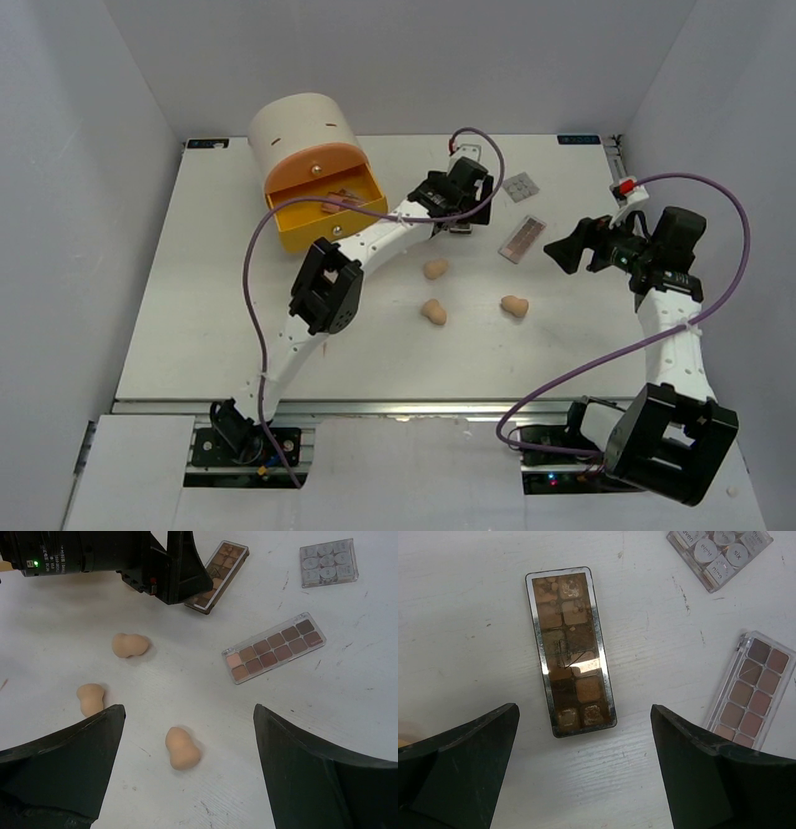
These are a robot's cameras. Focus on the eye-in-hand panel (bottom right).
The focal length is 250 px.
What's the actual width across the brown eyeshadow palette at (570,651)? About 5.2 centimetres across.
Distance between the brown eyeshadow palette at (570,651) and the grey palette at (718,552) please Just about 15.7 centimetres.
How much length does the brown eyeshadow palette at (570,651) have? My estimate is 13.0 centimetres.
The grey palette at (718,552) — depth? It's roughly 21.3 centimetres from the lens.
